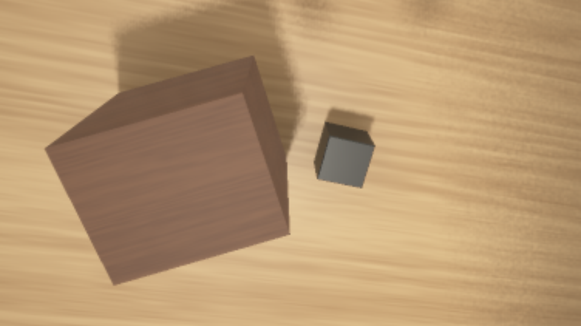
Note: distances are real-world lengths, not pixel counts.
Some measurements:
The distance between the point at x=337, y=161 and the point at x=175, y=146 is 8.6 centimeters.
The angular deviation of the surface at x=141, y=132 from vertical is 89 deg.
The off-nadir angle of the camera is 22 deg.
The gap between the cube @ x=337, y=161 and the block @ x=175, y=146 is 1.4 centimeters.
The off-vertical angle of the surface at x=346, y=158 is 90 deg.
